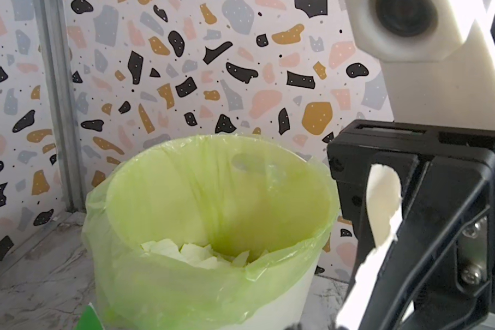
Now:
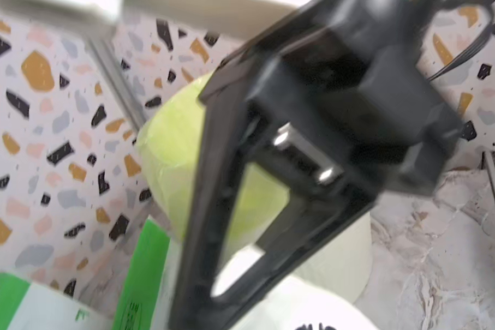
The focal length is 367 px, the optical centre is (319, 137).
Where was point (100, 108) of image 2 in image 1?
[30, 113]
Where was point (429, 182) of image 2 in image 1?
moved
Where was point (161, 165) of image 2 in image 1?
[119, 244]
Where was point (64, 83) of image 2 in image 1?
[1, 77]
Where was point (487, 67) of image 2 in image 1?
hidden
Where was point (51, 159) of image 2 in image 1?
out of view
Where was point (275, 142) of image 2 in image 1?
moved
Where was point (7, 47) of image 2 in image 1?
out of view
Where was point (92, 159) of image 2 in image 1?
out of view
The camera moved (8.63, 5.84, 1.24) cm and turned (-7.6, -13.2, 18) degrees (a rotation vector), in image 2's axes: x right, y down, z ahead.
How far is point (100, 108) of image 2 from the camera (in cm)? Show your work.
Match in image 1: (30, 113)
Lens distortion: small
Corrected for the turn = (30, 113) rotated by (7.6, 13.2, -18) degrees = (145, 138)
Parallax in x = 145 − 100 = 45 px
Pixels from centre = 145 − 319 = -174 px
Depth = (focal length × move right − pixels from centre × move ahead) ÷ parallax = (367 × 8.63 − (-174) × 1.24) ÷ 45 = (3167.21 − (-215.76)) ÷ 45 = 3382.97 ÷ 45 = 75.2 cm
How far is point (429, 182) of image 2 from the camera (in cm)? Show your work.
Match in image 1: it moved, so can't triangulate
Estimated depth ≈ 11.7 cm
